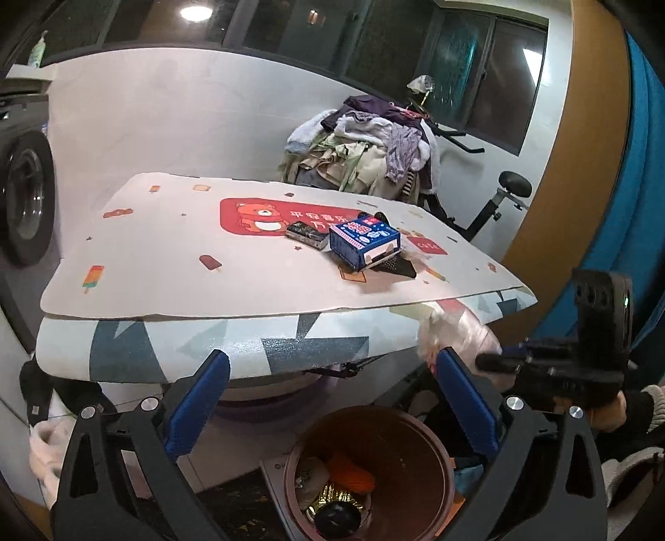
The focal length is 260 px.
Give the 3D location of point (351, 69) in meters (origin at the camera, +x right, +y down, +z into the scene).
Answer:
(0.140, -1.411, 1.324)

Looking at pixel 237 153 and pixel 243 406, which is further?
pixel 237 153

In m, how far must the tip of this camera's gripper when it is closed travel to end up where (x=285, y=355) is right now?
0.121

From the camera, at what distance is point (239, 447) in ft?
1.705

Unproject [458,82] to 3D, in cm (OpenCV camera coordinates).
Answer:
(103.4, -157.0, 143.2)

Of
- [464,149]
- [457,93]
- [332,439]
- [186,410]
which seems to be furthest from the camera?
[457,93]

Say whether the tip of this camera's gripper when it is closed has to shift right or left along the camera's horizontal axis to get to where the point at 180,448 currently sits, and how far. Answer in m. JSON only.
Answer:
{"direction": "left", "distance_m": 0.049}

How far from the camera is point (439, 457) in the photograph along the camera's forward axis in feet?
1.035

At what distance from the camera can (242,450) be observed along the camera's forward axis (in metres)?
0.514

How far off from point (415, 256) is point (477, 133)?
157.1 centimetres

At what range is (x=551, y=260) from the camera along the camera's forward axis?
71.2 centimetres

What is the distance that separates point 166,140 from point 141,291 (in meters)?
1.048

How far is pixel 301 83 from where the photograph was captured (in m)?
1.073

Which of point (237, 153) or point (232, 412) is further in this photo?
point (237, 153)

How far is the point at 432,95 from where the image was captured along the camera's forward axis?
1583 mm

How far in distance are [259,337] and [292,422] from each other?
0.369 meters

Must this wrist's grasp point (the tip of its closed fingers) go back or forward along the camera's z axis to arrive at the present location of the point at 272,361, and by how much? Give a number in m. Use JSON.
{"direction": "forward", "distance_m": 0.098}

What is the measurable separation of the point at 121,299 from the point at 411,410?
817 millimetres

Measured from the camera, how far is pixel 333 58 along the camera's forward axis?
121.4 centimetres

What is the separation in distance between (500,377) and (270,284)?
0.272m

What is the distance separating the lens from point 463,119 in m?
1.439

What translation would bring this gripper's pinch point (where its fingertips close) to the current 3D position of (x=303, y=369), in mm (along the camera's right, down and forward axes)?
(-27, 55, 106)

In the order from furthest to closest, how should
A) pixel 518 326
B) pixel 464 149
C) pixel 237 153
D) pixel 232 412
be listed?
pixel 464 149 → pixel 237 153 → pixel 518 326 → pixel 232 412

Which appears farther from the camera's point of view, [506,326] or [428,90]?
[428,90]

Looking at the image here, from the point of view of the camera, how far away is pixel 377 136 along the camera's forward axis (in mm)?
1021

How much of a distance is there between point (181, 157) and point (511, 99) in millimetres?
2044

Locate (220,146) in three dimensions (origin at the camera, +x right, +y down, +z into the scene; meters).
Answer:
(-0.539, -0.637, 1.054)
